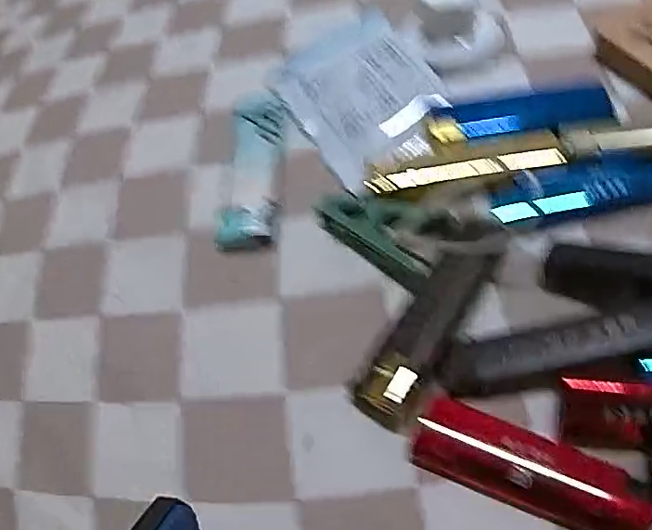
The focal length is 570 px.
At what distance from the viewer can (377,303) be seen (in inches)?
8.12

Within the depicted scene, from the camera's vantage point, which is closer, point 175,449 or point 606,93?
point 175,449

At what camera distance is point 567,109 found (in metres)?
0.222

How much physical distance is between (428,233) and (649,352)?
0.091m

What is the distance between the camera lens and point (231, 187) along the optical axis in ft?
0.795

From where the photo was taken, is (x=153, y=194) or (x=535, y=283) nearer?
(x=535, y=283)

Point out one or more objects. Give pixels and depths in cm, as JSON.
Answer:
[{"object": "red bar", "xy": [530, 470], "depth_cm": 15.4}]

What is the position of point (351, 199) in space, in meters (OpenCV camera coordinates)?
(0.009, -0.026, 0.223)

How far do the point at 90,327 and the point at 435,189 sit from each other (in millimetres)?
152

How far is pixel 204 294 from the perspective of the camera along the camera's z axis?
224 mm

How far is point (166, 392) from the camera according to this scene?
204mm

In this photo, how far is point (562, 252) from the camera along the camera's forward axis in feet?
0.610

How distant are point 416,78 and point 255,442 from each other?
0.562 ft

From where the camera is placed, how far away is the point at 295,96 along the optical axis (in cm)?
27.0

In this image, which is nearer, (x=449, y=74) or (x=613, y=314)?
(x=613, y=314)

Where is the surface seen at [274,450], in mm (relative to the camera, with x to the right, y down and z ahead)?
(-19, 61, 185)

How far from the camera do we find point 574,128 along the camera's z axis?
8.52 inches

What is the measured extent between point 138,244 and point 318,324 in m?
0.095
